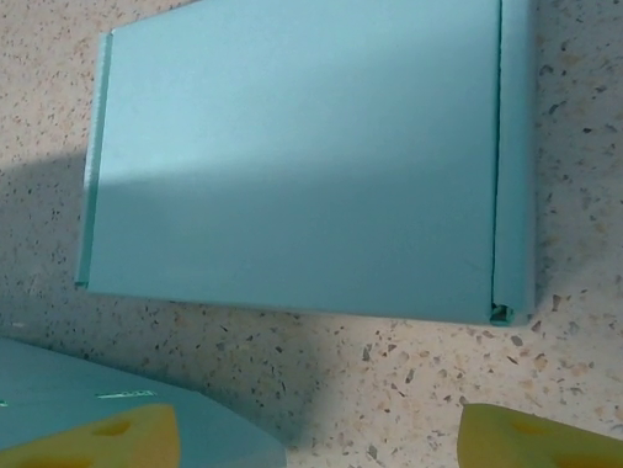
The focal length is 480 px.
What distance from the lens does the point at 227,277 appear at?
0.143 m

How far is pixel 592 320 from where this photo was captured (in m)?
0.132

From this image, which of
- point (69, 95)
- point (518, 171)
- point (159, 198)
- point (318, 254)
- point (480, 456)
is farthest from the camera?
point (69, 95)

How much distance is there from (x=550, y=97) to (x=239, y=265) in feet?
0.347

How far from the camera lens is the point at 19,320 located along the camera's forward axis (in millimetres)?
260

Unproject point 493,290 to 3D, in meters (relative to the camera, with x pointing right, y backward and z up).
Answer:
(0.040, -0.107, -0.013)

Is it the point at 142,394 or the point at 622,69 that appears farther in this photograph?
the point at 142,394

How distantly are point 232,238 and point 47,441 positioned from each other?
0.262 feet

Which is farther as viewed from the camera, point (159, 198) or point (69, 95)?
point (69, 95)

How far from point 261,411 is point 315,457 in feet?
0.087

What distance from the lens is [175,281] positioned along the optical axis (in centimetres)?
15.3

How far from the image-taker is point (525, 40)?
11.1cm

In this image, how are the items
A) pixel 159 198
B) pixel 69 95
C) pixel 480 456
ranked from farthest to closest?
pixel 69 95
pixel 159 198
pixel 480 456

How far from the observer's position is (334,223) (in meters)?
0.128

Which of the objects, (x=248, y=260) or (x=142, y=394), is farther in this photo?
(x=142, y=394)

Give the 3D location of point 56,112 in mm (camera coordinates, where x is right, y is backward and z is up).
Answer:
(-143, -268, 68)

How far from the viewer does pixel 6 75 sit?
0.299 m

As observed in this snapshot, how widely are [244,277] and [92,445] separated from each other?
0.072m

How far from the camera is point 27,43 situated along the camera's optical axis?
0.292 metres

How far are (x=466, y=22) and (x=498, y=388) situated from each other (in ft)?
0.332

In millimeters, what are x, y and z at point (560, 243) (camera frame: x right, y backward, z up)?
(72, -139, -3)

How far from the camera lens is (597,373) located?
13.0 cm

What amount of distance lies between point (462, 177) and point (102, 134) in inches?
5.30
